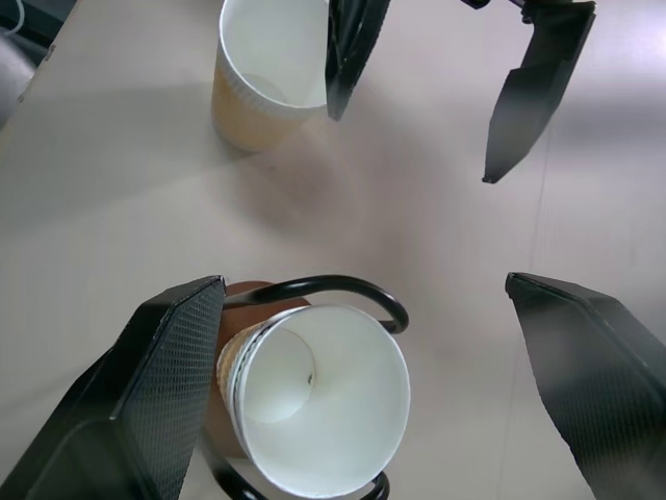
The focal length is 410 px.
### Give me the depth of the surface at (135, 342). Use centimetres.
6.6

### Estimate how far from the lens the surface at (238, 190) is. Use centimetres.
27.0

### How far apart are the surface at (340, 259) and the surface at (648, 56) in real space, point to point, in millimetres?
524

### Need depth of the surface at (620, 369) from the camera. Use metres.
0.065

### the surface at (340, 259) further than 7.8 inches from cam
yes

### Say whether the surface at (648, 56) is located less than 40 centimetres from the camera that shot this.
no

